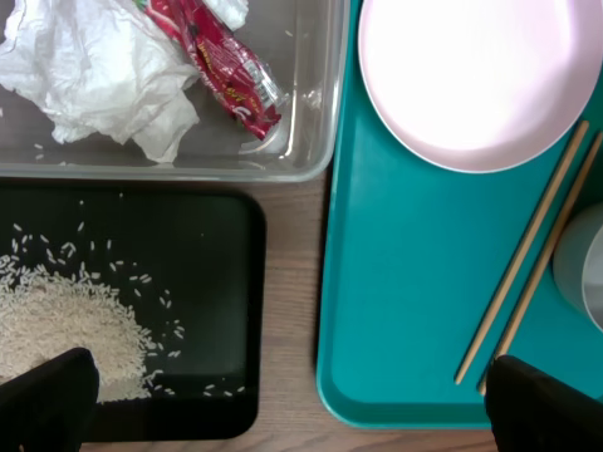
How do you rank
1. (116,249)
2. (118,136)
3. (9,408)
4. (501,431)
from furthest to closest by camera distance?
(116,249), (118,136), (501,431), (9,408)

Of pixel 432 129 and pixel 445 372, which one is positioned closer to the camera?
pixel 432 129

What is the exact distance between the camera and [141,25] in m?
0.242

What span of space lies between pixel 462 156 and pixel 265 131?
16.0 centimetres

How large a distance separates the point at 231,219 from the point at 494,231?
215 millimetres

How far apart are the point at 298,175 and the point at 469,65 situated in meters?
0.186

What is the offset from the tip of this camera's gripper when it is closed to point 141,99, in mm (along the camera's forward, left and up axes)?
(145, 92, 109)

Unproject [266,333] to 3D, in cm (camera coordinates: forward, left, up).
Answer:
(33.3, 2.8, -8.8)

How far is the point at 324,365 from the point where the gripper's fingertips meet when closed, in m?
0.254

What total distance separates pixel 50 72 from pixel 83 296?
0.161 m

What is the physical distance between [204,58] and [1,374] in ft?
0.930

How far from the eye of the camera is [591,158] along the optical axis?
13.24 inches

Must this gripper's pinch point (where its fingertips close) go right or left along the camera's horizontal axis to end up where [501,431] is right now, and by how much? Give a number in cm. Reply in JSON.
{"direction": "right", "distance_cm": 4.7}

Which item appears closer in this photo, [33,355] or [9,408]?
[9,408]

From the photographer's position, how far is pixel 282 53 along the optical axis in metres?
0.292

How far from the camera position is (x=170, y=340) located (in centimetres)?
32.2

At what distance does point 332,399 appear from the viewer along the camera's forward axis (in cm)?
33.9

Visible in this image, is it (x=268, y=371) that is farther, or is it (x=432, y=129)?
(x=268, y=371)

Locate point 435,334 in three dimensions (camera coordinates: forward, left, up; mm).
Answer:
(349, -114, -93)

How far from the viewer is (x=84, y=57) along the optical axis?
0.779 feet

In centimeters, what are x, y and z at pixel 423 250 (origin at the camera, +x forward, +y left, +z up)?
(33.5, -10.0, -2.0)

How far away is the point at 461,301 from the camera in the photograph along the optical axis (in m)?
0.347

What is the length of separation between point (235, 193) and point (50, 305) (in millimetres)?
164

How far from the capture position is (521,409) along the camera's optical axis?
0.272ft

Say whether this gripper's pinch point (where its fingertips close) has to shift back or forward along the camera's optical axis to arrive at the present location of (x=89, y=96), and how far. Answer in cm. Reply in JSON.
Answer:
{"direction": "forward", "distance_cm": 14.4}

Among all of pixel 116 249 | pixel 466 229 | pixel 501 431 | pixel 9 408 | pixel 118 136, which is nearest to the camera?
pixel 9 408

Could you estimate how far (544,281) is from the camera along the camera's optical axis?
354mm
